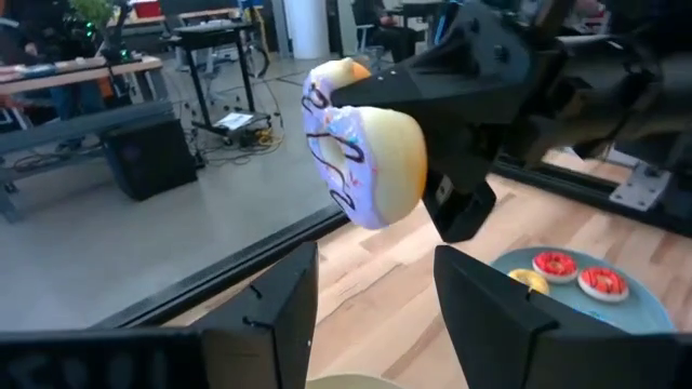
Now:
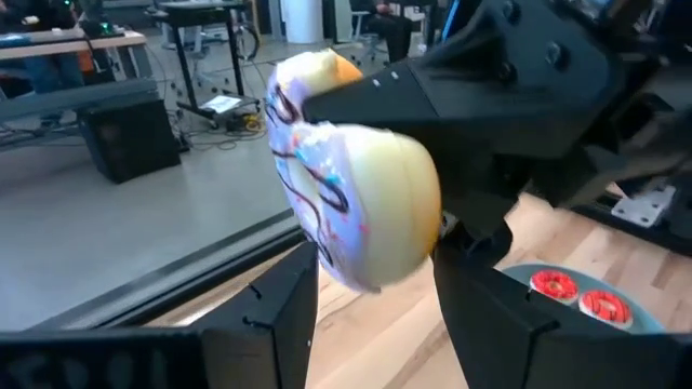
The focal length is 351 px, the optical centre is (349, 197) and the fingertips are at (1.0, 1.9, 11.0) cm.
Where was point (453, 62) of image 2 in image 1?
[434, 61]
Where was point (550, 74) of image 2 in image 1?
[499, 65]
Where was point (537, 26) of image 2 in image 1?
[489, 34]
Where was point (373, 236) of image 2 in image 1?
[381, 175]
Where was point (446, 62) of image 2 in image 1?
[429, 61]
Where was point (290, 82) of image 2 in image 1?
[321, 80]
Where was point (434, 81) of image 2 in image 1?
[420, 75]
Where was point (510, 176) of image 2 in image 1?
[486, 145]
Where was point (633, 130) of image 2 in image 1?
[563, 102]
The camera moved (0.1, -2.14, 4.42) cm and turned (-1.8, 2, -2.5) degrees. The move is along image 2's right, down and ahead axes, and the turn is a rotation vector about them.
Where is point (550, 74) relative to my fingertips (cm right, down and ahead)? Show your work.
Match in image 1: (499, 65)
Lens distortion: small
With the camera's turn undone = (499, 65) rotated by (1.8, -2, 2.5) degrees = (492, 61)
Shift in x = 492 − 550 = -58 px
Pixels from centre = 492 − 349 = 143 px
Depth = (focal length × move right − pixels from centre × move ahead) / shift = (351 × 0.1 − 143 × 4.42) / (-58) = (35.1 − 632.06) / (-58) = -596.96 / (-58) = 10.3 cm
Right of the camera = (x − centre x) × depth / focal length = (550 − 349) × 10.3 / 351 = 5.9 cm
Down from the camera = (y − centre y) × depth / focal length = (74 − 197) × 10.3 / 351 = -3.6 cm
From the fingertips = (right, down, depth) − fingertips = (5.9, -3.6, 10.3) − (1.0, 1.9, 11.0) = (4.9, -5.5, -0.7) cm
Between the fingers? no
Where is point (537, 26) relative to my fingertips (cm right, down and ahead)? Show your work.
Match in image 1: (489, 34)
Lens distortion: small
With the camera's turn undone = (489, 34) rotated by (1.8, -2, 2.5) degrees = (484, 29)
Shift in x = 484 − 537 = -53 px
Pixels from centre = 484 − 349 = 135 px
Depth = (focal length × move right − pixels from centre × move ahead) / shift = (351 × 0.1 − 135 × 4.42) / (-53) = (35.1 − 596.7) / (-53) = -561.6 / (-53) = 10.6 cm
Right of the camera = (x − centre x) × depth / focal length = (537 − 349) × 10.6 / 351 = 5.7 cm
Down from the camera = (y − centre y) × depth / focal length = (26 − 197) × 10.6 / 351 = -5.2 cm
From the fingertips = (right, down, depth) − fingertips = (5.7, -5.2, 10.6) − (1.0, 1.9, 11.0) = (4.7, -7.1, -0.4) cm
Between the fingers? no
